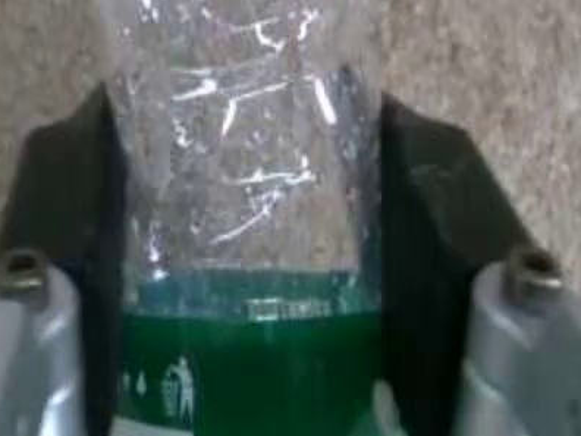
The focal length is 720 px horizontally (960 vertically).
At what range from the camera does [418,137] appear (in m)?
0.113

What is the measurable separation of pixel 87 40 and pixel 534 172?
0.116 meters

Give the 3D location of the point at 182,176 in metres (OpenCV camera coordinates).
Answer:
(-0.016, -0.005, 0.104)

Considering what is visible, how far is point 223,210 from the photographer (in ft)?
0.343

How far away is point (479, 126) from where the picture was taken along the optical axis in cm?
18.3

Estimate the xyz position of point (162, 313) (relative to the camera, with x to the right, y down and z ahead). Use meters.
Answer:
(-0.019, 0.010, 0.103)

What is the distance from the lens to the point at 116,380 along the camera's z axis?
100mm

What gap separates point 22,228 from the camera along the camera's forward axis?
0.289 feet

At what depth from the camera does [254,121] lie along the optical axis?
0.104 m

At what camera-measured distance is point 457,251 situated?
94 millimetres

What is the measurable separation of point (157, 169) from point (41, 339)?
0.106 feet

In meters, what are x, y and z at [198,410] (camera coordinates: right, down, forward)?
(-0.013, 0.020, 0.101)

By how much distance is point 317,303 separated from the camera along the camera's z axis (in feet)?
0.347

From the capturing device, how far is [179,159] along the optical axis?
0.342ft
